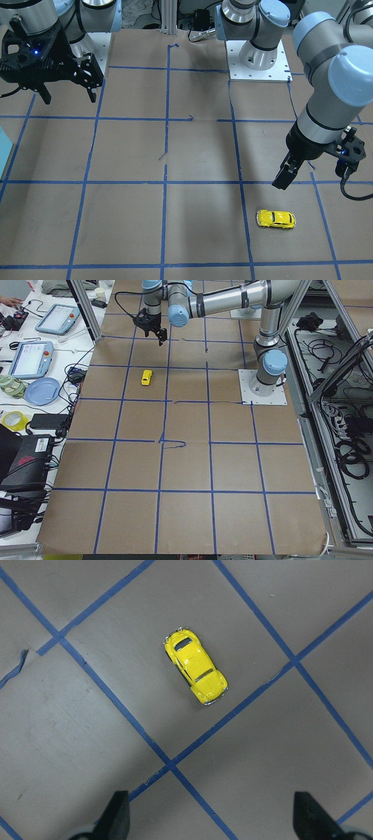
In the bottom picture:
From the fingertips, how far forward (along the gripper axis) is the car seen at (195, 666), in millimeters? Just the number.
202

